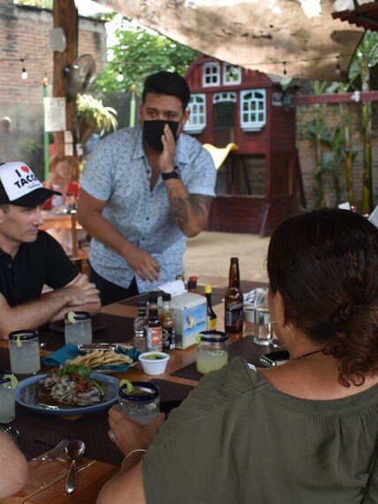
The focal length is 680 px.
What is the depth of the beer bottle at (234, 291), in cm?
285.5
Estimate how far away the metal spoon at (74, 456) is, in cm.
166.1
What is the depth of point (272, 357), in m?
2.36
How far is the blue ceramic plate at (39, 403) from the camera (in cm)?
204.7
